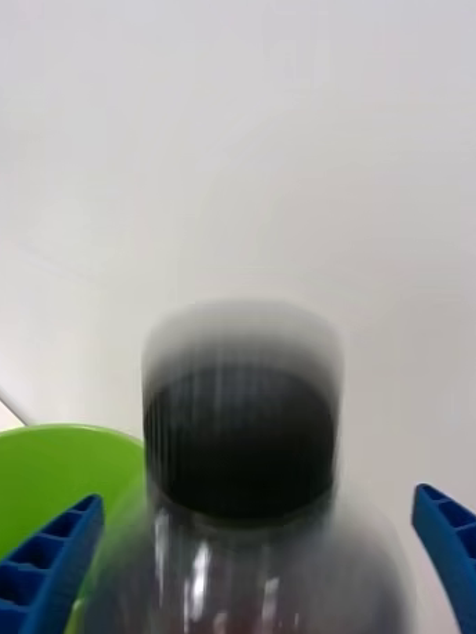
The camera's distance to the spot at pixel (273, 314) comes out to 37.3 centimeters.
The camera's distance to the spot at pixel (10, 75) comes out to 57.3 centimeters.
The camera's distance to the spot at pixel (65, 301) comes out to 60.3 centimeters.
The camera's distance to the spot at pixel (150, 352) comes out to 49.4 centimeters.
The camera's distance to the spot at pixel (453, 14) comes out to 25.3 centimeters.
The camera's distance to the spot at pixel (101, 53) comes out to 45.0 centimeters.
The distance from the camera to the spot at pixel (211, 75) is 36.8 centimeters.
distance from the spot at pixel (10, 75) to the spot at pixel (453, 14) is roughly 47.2 centimeters
